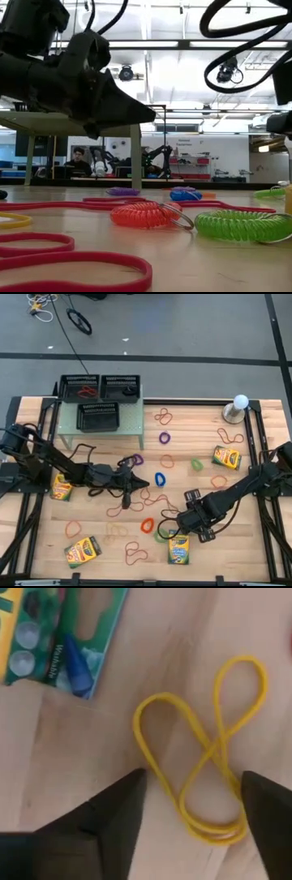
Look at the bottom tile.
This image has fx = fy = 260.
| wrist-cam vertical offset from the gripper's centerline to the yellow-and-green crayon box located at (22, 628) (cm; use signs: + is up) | 6 |
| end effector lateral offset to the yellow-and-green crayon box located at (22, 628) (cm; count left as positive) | 5 |
